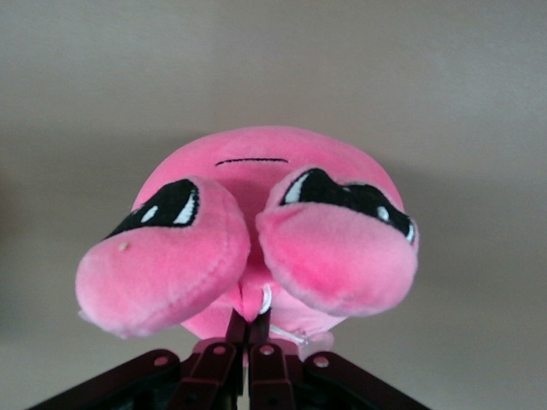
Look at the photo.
depth reading for the spot at pixel (117,17) (m):
0.30
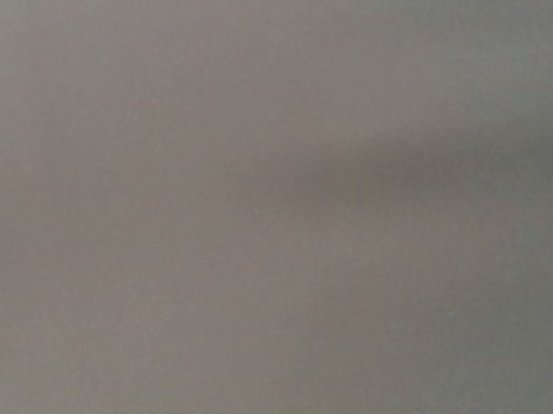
depth reading for the spot at pixel (290,283) (m):
0.53
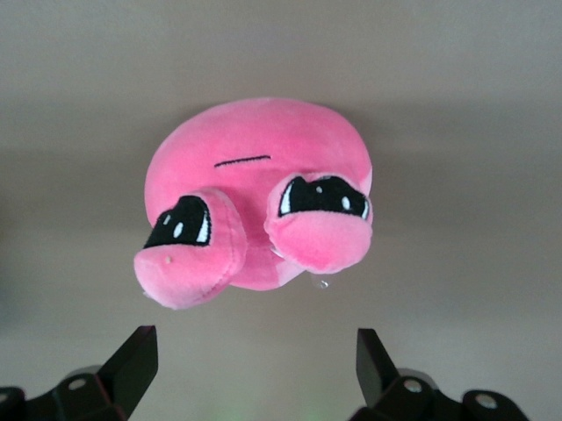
depth reading for the spot at pixel (55,29) (m):
0.29
